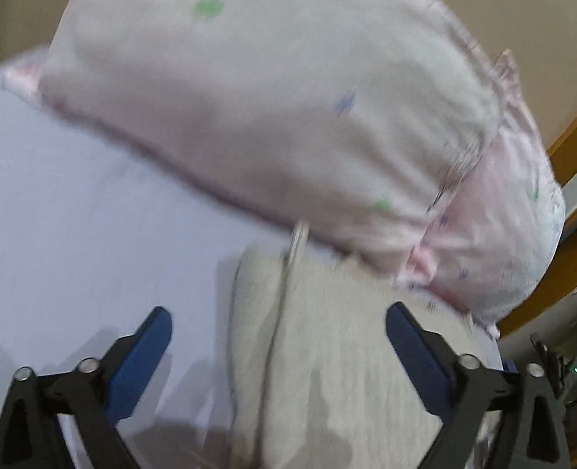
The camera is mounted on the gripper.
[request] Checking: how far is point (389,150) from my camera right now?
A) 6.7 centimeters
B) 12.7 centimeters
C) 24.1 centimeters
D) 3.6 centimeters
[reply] C)
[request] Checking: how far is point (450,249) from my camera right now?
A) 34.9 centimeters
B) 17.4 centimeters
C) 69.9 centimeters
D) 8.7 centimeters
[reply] A)
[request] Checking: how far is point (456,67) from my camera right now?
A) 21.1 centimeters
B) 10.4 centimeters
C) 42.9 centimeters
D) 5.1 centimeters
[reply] A)
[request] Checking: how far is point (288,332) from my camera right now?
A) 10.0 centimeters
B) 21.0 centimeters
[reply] B)
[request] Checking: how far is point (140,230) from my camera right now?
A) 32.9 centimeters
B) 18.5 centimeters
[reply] B)
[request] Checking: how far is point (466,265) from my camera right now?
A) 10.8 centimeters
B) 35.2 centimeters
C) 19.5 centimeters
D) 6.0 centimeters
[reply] B)
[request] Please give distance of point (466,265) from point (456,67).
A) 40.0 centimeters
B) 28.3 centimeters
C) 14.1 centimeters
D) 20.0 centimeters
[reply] B)
